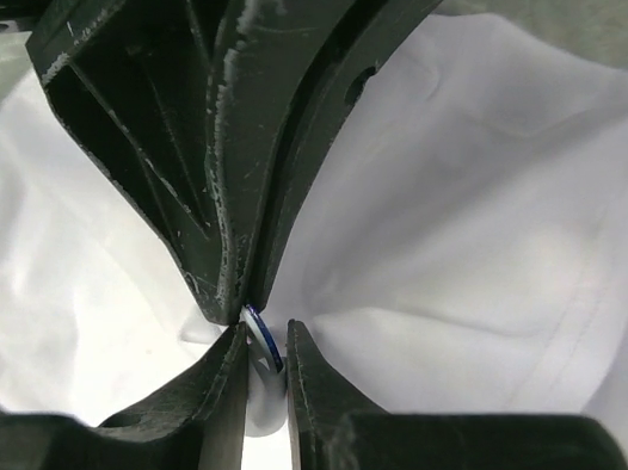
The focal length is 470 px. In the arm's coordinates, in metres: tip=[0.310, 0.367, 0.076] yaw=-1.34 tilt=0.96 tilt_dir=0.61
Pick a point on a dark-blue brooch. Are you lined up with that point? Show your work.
Dark-blue brooch: at (262, 331)
Going straight down, the gripper lands at: (323, 318)
Error right in the picture ~ 0.006 m (as if seen from straight overhead; perspective puts the point's pixel left of the landing spot)
Error up in the picture ~ 0.002 m
Picture right, in the arm's axes = (cos(yaw), sin(yaw)) = (cos(-1.34), sin(-1.34)) = (0.229, -0.973)
Picture up, in the arm's axes = (-sin(yaw), cos(yaw)) = (0.973, 0.229)
Move = error right * picture right + error up * picture up = 0.006 * (0.229, -0.973) + 0.002 * (0.973, 0.229) = (0.003, -0.005) m
Goal = tip + move = (0.310, 0.367) + (0.003, -0.005) = (0.313, 0.362) m
Length of the move = sqrt(0.003**2 + (-0.005)**2) = 0.006 m
Lined up (within 0.02 m)? 0.006 < 0.02, so yes
